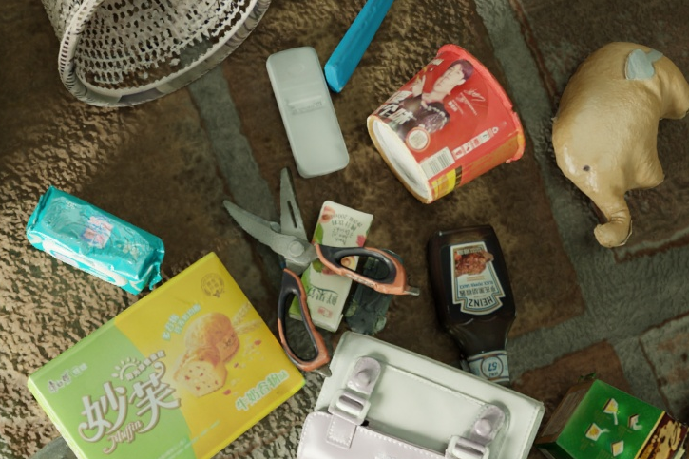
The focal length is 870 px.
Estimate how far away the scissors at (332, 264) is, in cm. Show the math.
Opposite edges: (225, 201), (319, 369)
Real size across the view ≈ 18.6 cm
Size in the image = √((319 - 225)² + (369 - 201)²) = 193 px
Depth = focal length × real size / size in the image = 870 × 18.6 / 193 = 83.8 cm
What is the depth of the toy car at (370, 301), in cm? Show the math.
Opposite edges: (381, 262), (362, 333)
Real size across the view ≈ 7.6 cm
Size in the image = √((381 - 362)² + (333 - 262)²) = 73 px
Depth = focal length × real size / size in the image = 870 × 7.6 / 73 = 90.6 cm
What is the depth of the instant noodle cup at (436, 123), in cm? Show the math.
Opposite edges: (393, 174), (500, 84)
Real size across the view ≈ 14.0 cm
Size in the image = √((500 - 393)² + (174 - 84)²) = 140 px
Depth = focal length × real size / size in the image = 870 × 14.0 / 140 = 87.0 cm
